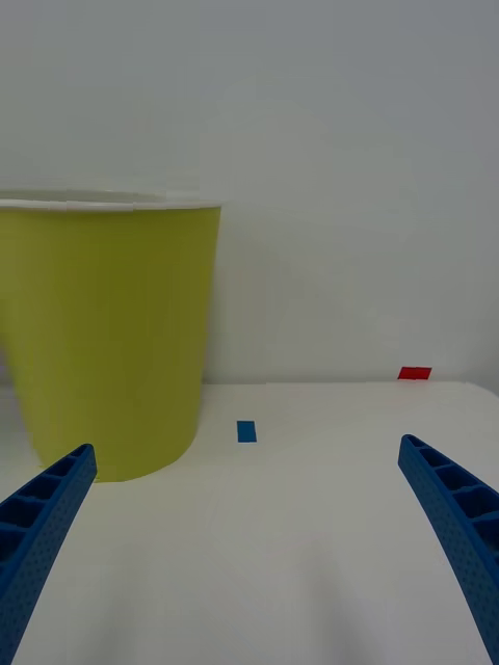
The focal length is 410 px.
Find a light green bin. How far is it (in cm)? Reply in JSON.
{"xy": [109, 333], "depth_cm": 28.5}
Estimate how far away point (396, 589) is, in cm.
26.4
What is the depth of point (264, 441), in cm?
40.9
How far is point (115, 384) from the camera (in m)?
0.306
